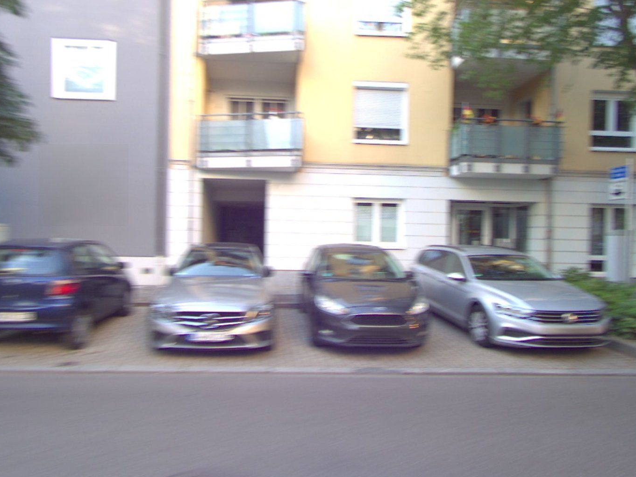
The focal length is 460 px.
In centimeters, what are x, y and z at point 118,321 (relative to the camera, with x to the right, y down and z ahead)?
(-365, 146, 820)

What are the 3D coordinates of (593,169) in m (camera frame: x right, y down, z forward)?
(7.57, -1.82, 13.50)

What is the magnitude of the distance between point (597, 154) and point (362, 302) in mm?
10525

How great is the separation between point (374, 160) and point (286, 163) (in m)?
2.57

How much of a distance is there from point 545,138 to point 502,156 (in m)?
1.26

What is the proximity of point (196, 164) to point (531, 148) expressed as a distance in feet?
28.2

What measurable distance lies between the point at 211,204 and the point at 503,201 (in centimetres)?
920

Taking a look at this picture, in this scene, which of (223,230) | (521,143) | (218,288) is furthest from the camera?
(223,230)

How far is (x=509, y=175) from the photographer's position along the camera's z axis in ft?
43.2

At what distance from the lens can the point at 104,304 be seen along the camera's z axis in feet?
23.3

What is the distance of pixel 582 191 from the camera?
13.5m

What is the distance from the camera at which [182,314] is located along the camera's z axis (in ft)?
19.9

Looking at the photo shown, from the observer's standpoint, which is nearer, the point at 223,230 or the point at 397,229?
the point at 397,229

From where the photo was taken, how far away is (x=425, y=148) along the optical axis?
510 inches

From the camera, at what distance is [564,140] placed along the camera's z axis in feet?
43.8

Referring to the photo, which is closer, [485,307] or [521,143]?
[485,307]

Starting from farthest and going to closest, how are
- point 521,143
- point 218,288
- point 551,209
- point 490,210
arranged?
point 490,210
point 551,209
point 521,143
point 218,288

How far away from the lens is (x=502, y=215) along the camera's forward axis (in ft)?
60.8

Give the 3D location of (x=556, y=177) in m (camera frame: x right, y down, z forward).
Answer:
(6.55, -1.60, 13.39)

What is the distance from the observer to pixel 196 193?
12.1 metres

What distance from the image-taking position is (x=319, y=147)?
12.6 metres

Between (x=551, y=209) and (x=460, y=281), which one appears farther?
(x=551, y=209)

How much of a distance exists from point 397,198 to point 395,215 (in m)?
0.47
